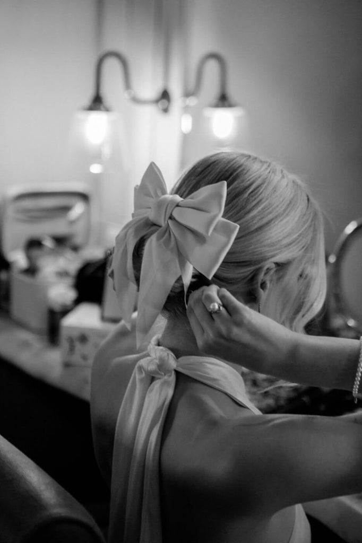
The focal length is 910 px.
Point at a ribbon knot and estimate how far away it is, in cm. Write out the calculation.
Pixel: (159, 361)
Edges: (149, 357), (174, 369)
Size in pixels = √((174 - 149)² + (369 - 357)²) = 28 px
Actual size ≈ 3.5 cm
Distance from the camera = focal length · actual size / size in pixels = 910 · 3.5 / 28 = 113.8 cm
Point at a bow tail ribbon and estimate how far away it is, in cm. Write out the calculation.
Pixel: (127, 266)
Edges: (127, 325), (134, 219)
Size in pixels = √((134 - 127)² + (325 - 219)²) = 106 px
Actual size ≈ 13.5 cm
Distance from the camera = focal length · actual size / size in pixels = 910 · 13.5 / 106 = 115.9 cm
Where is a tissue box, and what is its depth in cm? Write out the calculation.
Pixel: (83, 334)
Edges: (71, 364), (94, 303)
Size in pixels = √((94 - 71)² + (364 - 303)²) = 65 px
Actual size ≈ 12.6 cm
Distance from the camera = focal length · actual size / size in pixels = 910 · 12.6 / 65 = 176.4 cm
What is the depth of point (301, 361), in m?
1.025
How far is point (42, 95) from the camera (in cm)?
254.5
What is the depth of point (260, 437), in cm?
100.5
